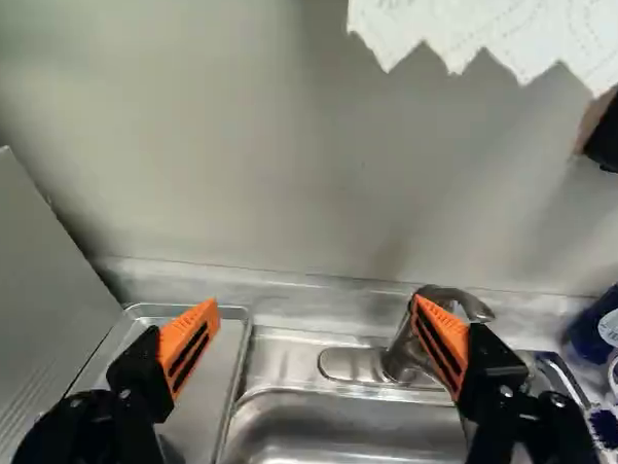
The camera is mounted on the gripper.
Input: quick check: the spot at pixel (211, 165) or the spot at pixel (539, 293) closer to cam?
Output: the spot at pixel (211, 165)
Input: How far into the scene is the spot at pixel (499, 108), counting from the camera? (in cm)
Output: about 26.0 cm
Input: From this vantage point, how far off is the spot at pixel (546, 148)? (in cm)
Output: about 27.9 cm
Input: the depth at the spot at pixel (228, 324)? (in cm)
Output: about 44.6 cm
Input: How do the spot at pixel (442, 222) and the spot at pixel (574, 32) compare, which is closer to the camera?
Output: the spot at pixel (574, 32)
